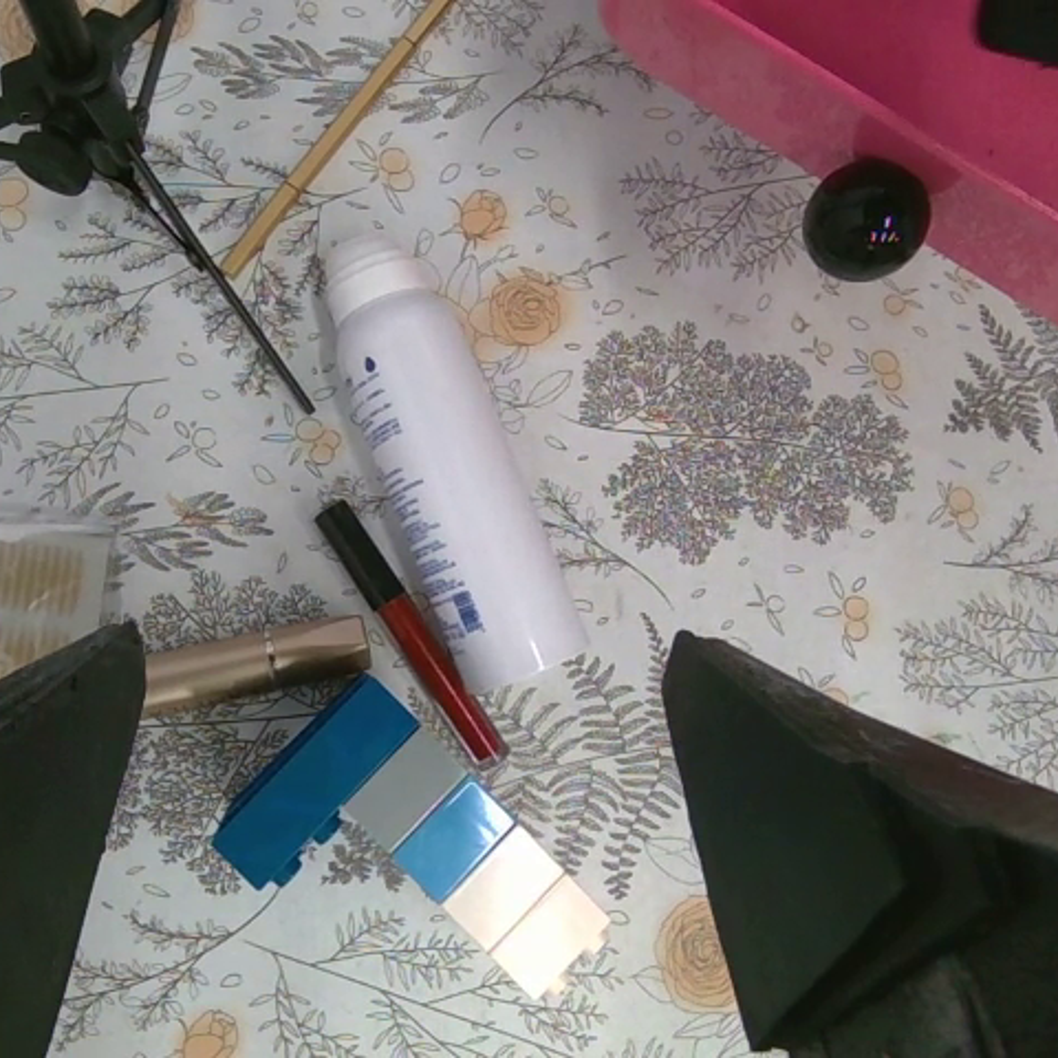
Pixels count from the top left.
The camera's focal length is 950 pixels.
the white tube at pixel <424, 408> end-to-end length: 15.1 centimetres.
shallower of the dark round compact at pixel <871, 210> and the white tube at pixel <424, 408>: The dark round compact.
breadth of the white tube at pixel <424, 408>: 4.2 centimetres.
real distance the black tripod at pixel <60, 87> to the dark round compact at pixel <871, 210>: 22.3 centimetres.
